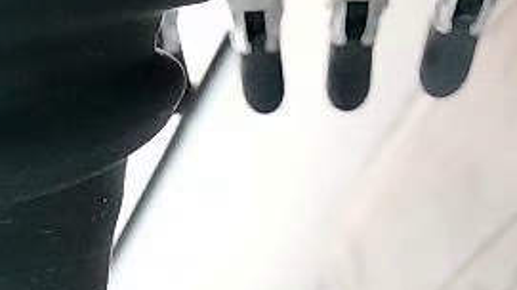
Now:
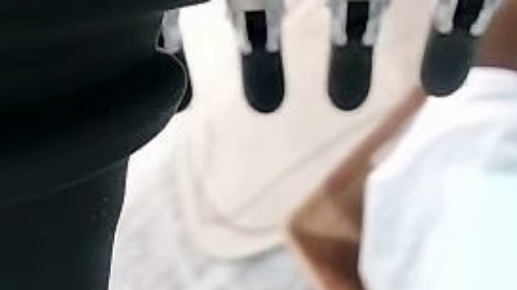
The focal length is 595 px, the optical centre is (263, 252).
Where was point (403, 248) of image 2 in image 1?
out of view
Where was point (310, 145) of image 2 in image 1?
[473, 244]
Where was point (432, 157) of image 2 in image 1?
out of view
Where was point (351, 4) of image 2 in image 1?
on the gripper
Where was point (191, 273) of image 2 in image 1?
out of view
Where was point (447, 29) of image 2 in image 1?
on the gripper
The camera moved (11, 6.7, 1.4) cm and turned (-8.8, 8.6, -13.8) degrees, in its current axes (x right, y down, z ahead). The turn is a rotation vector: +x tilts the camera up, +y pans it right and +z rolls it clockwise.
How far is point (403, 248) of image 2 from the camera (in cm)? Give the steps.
In image 1: out of view, so can't triangulate
Estimated depth ~ 40.8 cm
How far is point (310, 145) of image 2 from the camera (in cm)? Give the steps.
In image 1: (473, 244)
Lens distortion: small
Corrected for the turn = (473, 244) rotated by (8.8, -8.6, 13.8) degrees = (386, 193)
Shift in x = 386 - 310 = 76 px
Pixels from centre = 386 - 263 = 123 px
Depth = (focal length * move right - pixels from centre * move ahead) / shift = (595 * 11 - 123 * 1.4) / 76 = (6545 - 172.2) / 76 = 6372.8 / 76 = 83.9 cm
